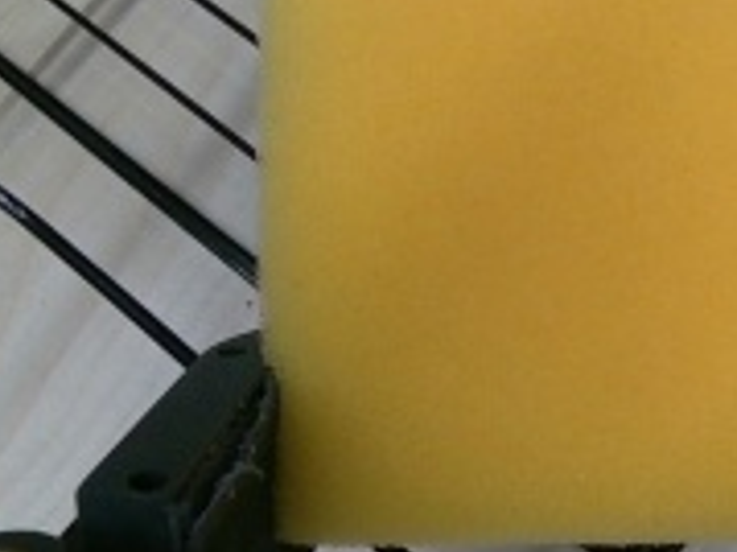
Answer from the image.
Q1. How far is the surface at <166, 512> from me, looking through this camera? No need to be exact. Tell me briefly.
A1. Around 0.06 meters.

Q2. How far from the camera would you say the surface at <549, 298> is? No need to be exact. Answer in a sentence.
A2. The camera is 0.07 meters from the surface at <549, 298>.

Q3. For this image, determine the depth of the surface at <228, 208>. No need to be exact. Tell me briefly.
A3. About 0.22 meters from the camera.

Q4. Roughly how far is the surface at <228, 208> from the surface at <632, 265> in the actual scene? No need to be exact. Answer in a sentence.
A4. It comes to 0.16 meters.

